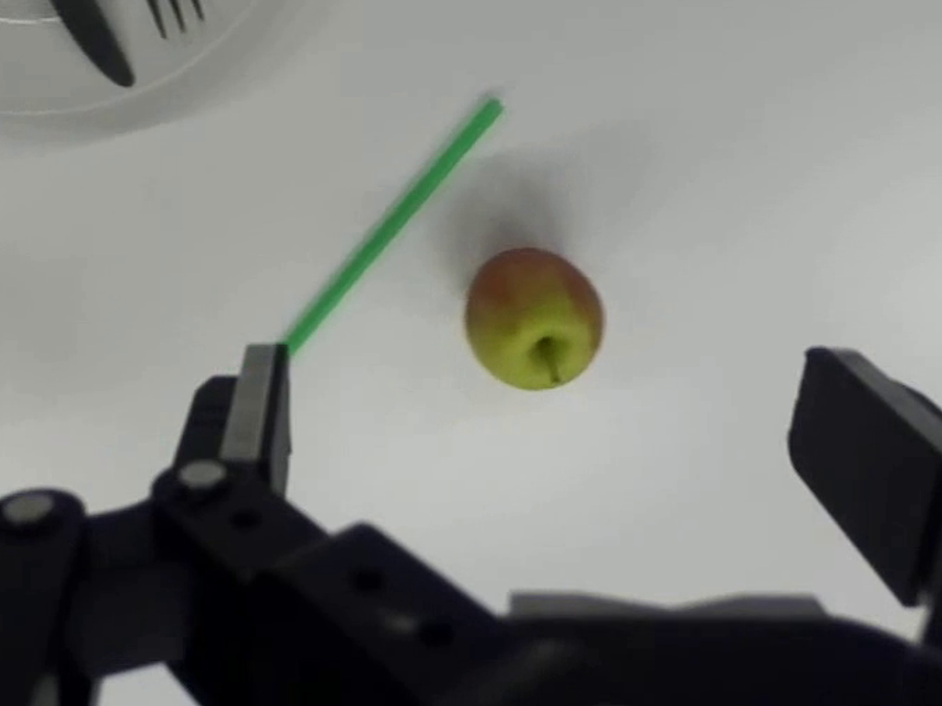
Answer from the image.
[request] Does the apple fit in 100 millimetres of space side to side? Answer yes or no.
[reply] Yes
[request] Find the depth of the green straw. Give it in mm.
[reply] 457 millimetres
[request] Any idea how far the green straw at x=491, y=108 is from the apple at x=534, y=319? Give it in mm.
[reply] 102 millimetres
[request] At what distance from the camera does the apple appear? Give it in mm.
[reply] 442 millimetres
